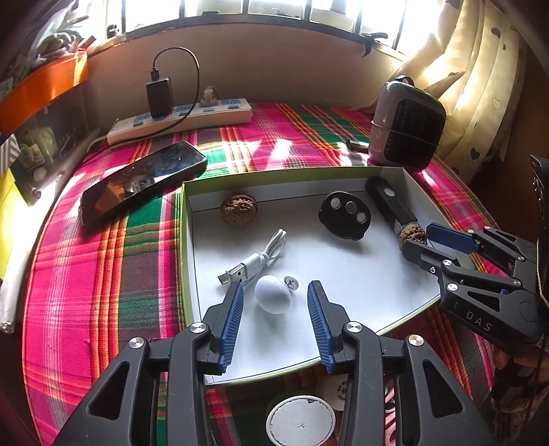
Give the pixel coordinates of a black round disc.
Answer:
[345, 215]

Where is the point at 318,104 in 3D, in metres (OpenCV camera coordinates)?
(0.110, -0.319, 0.449)

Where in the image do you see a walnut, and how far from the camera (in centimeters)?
(239, 209), 16.1 centimeters

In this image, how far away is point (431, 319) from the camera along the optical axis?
5.45 inches

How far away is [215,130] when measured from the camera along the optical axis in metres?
0.29

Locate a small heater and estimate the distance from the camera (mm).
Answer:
[407, 132], 224 mm

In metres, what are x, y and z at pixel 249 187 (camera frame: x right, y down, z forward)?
(-0.021, -0.040, 0.180)

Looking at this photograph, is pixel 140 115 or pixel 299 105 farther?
pixel 299 105

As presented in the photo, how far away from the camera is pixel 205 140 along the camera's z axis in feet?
0.90

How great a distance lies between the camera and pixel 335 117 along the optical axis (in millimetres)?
397

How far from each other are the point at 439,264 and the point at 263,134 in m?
0.28

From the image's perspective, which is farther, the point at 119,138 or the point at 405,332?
the point at 119,138

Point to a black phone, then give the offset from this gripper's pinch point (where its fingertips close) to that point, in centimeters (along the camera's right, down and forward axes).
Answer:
[141, 178], offset (-14.7, -9.5, 6.5)

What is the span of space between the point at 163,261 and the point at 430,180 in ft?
1.31

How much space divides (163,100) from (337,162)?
0.29 metres

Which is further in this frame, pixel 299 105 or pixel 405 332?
pixel 299 105

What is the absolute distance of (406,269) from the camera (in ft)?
0.55

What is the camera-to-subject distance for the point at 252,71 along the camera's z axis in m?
0.37

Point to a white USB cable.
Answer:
(256, 261)

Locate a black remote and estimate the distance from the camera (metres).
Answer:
(391, 206), 0.187 metres

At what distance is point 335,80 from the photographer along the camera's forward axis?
1.362ft

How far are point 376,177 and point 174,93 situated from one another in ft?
1.48

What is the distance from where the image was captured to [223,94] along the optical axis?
1.308 ft
